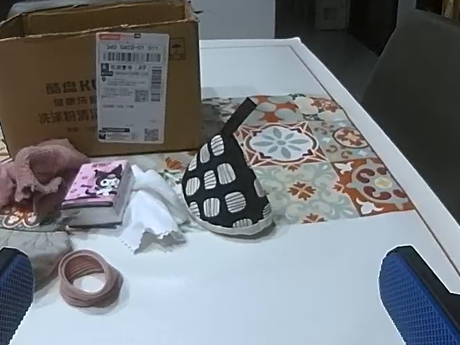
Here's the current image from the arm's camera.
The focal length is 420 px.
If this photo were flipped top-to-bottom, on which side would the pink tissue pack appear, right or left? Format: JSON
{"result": "left"}
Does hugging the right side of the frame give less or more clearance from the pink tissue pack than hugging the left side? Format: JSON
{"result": "more"}
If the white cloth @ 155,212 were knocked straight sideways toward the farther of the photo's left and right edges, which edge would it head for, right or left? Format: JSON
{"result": "right"}
